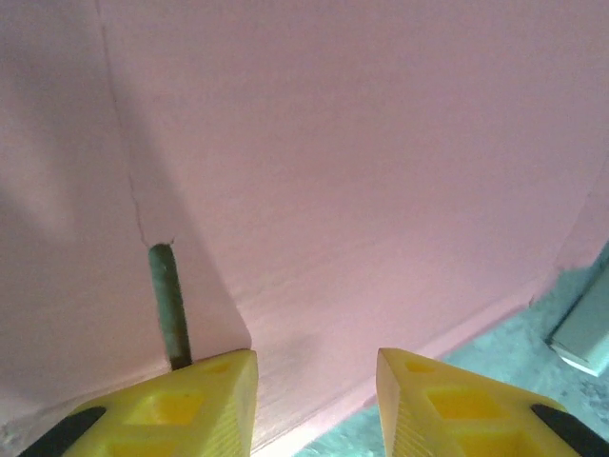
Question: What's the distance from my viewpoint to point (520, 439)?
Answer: Roughly 2.2 inches from the viewpoint.

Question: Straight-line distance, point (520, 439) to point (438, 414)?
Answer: Just about 0.5 inches.

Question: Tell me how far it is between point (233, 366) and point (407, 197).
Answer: Around 2.7 inches.

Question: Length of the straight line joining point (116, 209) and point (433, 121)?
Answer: I'd say 3.3 inches.

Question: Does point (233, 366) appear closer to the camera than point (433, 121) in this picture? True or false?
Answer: true

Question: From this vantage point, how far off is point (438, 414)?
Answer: I'd say 2.4 inches.

